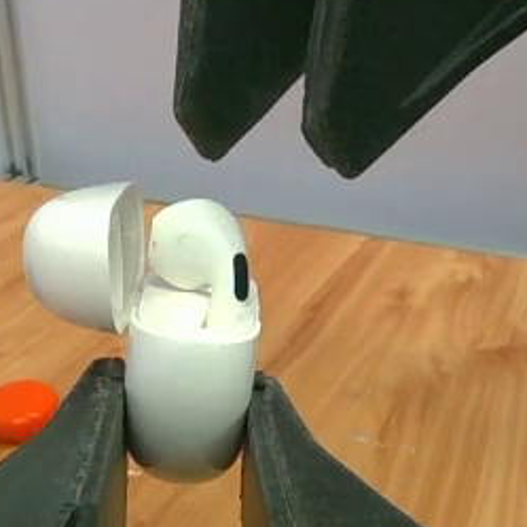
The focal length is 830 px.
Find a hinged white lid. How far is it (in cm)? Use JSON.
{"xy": [85, 238], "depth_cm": 12.4}
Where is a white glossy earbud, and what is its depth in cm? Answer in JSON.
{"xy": [200, 252], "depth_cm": 12.8}
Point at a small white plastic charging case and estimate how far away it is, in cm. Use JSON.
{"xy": [189, 371], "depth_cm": 11.9}
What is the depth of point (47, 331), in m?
0.631
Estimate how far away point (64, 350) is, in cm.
60.3
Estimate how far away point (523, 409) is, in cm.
51.3
